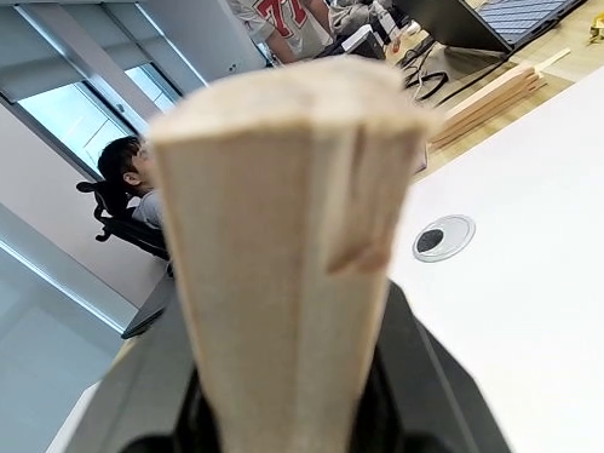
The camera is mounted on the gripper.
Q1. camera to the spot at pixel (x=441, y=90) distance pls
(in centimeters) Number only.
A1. 64

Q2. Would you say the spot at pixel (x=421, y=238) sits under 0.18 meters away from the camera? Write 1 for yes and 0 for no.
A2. 0

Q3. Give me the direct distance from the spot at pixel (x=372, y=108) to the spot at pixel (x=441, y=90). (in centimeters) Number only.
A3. 67

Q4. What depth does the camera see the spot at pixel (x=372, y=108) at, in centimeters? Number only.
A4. 4

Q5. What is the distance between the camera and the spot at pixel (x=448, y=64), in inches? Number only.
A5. 28

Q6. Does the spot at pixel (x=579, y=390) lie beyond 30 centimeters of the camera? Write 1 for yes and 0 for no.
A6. 0

